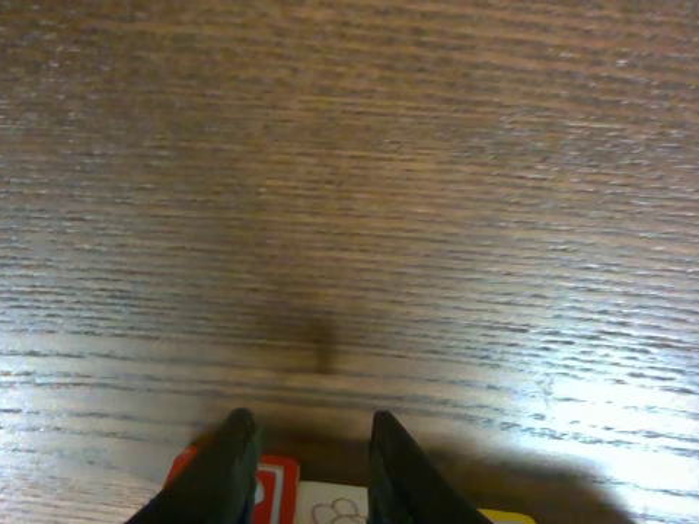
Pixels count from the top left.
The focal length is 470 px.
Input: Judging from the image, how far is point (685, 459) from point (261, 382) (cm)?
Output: 10.5
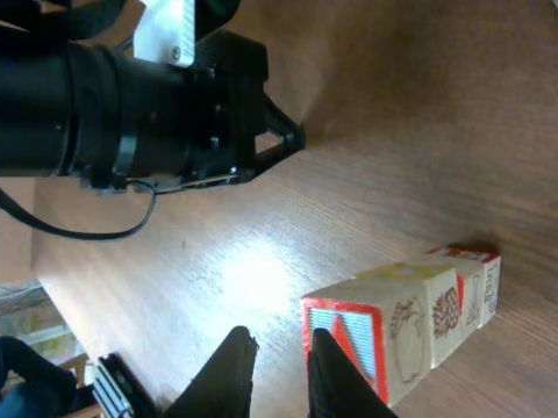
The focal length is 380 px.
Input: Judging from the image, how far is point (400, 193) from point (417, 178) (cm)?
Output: 1.4
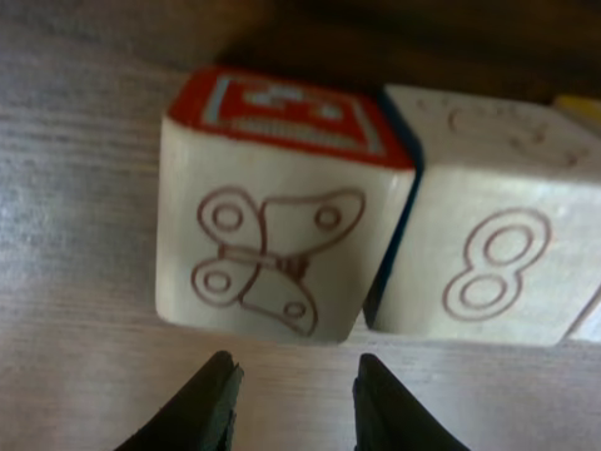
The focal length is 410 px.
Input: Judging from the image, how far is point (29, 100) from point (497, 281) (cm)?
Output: 8.1
